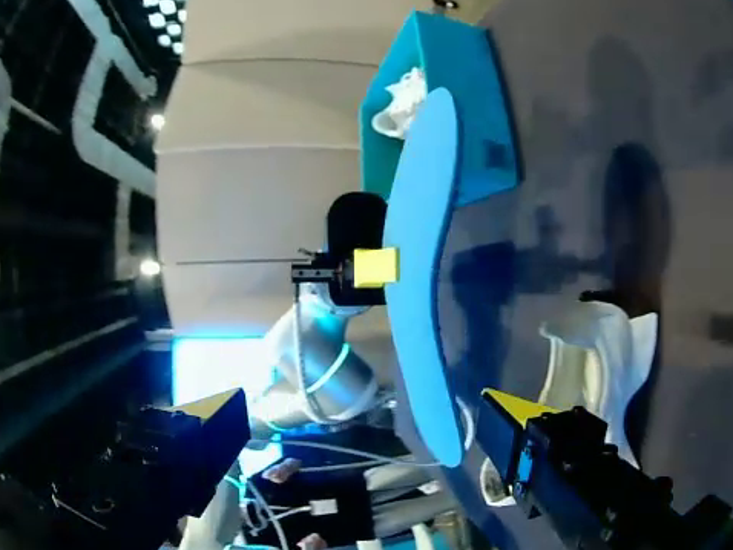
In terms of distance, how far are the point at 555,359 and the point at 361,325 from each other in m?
1.888

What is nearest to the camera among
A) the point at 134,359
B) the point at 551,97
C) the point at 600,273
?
the point at 600,273

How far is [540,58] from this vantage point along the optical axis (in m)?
0.326

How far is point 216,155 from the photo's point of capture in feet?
5.326

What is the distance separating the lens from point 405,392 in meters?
0.899

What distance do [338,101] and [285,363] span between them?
187.4 centimetres

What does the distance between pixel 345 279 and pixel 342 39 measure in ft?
7.353

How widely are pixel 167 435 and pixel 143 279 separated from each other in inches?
222.50

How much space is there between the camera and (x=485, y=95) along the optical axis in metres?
0.408

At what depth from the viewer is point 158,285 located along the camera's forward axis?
4.509m

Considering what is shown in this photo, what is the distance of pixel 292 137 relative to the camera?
1.710 metres

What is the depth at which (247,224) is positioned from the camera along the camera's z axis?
1.793m

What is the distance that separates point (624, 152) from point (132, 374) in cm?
595.9

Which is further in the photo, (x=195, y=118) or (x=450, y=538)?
(x=450, y=538)

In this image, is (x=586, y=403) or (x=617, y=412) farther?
(x=586, y=403)

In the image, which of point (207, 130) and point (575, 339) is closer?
point (575, 339)

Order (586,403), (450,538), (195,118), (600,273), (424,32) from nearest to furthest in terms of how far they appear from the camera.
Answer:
1. (586,403)
2. (600,273)
3. (424,32)
4. (195,118)
5. (450,538)

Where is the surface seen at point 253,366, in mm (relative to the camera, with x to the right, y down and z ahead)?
(-676, 552, 1802)

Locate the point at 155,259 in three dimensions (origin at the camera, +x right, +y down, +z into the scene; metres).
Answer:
(-3.398, -0.254, 4.411)

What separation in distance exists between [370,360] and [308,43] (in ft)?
7.432

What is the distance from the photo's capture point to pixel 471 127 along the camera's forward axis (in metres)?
0.397

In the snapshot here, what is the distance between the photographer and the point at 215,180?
166.6 centimetres

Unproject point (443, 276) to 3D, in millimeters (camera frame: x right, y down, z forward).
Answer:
(163, 3, 666)
